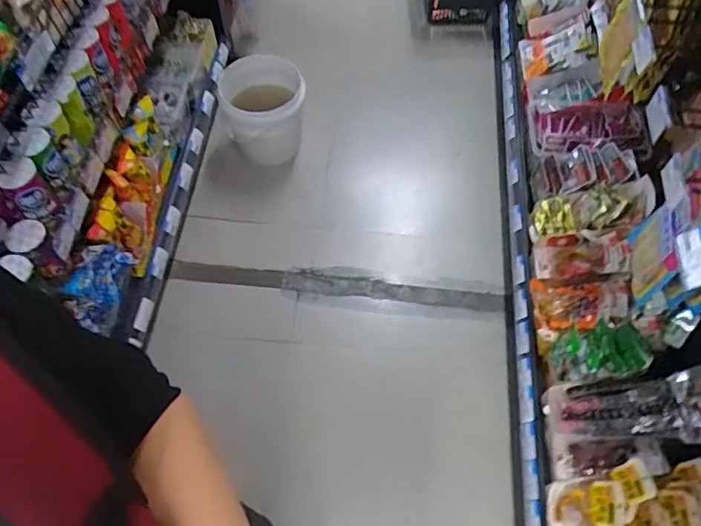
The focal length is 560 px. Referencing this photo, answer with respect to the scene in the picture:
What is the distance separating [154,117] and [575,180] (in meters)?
1.158

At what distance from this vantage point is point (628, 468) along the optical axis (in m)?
1.079

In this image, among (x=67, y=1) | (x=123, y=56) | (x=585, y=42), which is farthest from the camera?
(x=585, y=42)

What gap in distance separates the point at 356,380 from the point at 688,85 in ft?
4.041

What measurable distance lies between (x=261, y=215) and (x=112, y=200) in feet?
1.622

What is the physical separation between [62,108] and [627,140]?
141.8 cm

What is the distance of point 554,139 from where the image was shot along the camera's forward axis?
1.556m

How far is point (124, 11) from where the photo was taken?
4.757 feet

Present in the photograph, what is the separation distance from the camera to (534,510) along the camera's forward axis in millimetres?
1185

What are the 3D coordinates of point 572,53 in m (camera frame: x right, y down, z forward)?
(0.673, -0.635, 1.700)

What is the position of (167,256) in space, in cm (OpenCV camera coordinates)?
(-51.0, -1.8, 156.5)

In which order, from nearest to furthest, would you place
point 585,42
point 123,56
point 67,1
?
point 67,1, point 123,56, point 585,42

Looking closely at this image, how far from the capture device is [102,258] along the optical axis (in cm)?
131.2

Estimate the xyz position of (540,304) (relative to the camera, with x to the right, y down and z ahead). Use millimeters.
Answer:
(464, 100, 1369)

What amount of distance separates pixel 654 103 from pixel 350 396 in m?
1.002

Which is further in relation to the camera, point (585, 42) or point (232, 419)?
point (585, 42)

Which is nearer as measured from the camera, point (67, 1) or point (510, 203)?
point (67, 1)

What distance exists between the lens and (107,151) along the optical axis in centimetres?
132.7

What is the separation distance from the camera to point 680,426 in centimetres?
105.7

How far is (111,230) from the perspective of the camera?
4.555 ft

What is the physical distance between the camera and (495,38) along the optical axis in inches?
79.80

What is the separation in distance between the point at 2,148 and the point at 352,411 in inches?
39.64

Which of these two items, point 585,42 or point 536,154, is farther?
point 585,42
